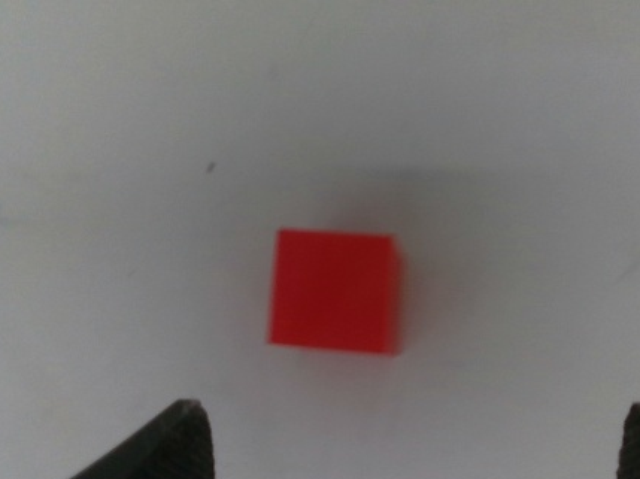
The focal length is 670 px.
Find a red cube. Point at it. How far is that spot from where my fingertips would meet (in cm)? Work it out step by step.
Where the fingertips would meet: pixel (416, 448), depth ≈ 11.9 cm
Red cube: pixel (337, 270), depth ≈ 25.3 cm
Ahead = object depth − fingertip depth = 25.3 − 11.9 = 13.4 cm
Right of the fingertips ≈ -2.2 cm
Down from the fingertips ≈ -3.1 cm
Straight-line distance = √(ahead² + right² + down²) = √(13.4² + (-2.2)² + (-3.1)²) = 13.9 cm
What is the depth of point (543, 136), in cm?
32.3
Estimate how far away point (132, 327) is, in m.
0.336
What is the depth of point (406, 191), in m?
0.328
